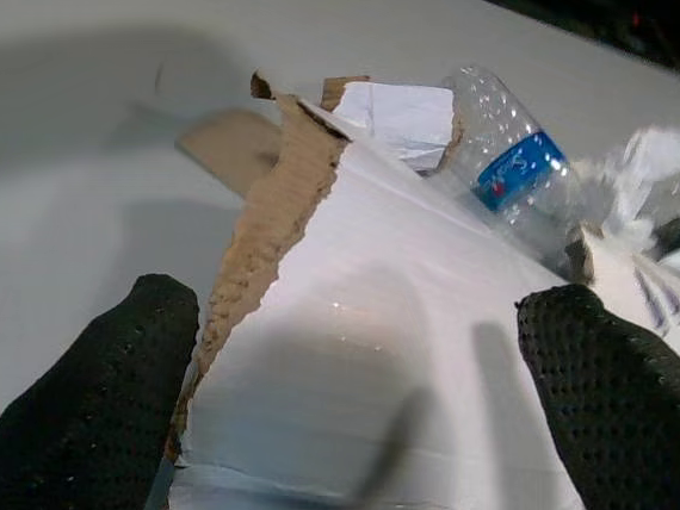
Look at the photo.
[INFO] the surface at x=646, y=252/the surface at x=183, y=366 closer to camera: the surface at x=183, y=366
[INFO] the white-faced cardboard @ x=387, y=340 camera range: 114 mm
[INFO] sensor-to-surface at x=482, y=140 distance: 301 mm
[INFO] depth of the bottle @ x=506, y=160: 291 mm
[INFO] camera range to the surface at x=129, y=344: 69 mm
[INFO] the surface at x=255, y=294 depth value: 95 mm
[INFO] estimated depth of the surface at x=141, y=230: 184 mm
[INFO] the surface at x=376, y=265 distance from lens: 121 mm
